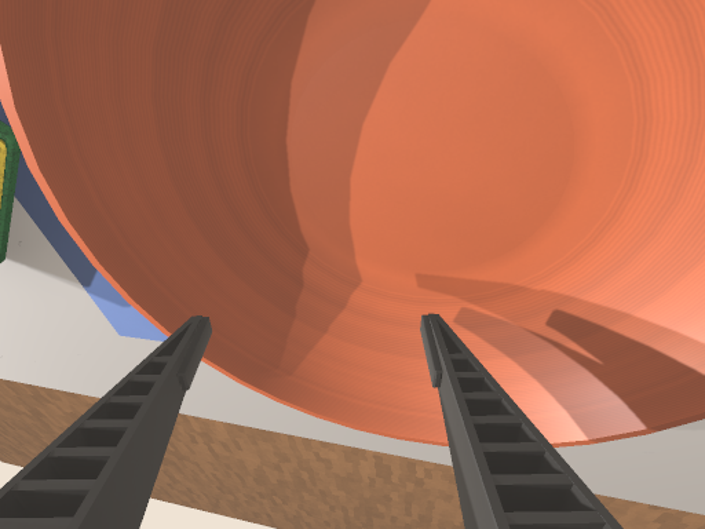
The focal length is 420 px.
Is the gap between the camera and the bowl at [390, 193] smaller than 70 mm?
nope
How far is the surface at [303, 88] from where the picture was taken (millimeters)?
112 mm
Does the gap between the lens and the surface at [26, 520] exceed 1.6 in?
yep
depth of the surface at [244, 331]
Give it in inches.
6.1 in
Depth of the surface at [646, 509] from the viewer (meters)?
2.125 m
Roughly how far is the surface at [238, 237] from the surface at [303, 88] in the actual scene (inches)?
2.2 in
